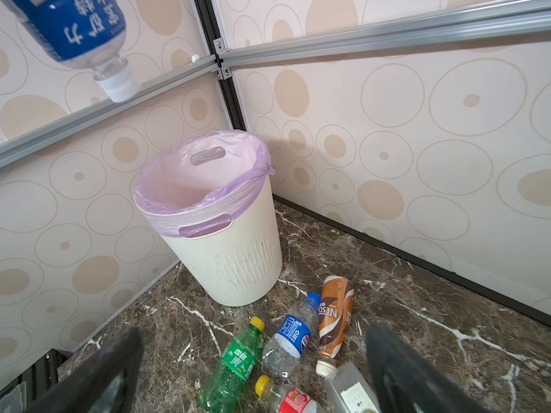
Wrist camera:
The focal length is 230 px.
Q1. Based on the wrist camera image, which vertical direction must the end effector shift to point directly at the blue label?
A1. Up.

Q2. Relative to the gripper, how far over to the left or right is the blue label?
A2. 0.122 meters to the left.

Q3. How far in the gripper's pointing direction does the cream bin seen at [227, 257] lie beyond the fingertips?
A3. Roughly 0.279 meters.

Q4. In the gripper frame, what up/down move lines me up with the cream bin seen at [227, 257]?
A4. 0.187 meters down.

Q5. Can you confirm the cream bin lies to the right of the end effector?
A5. No.

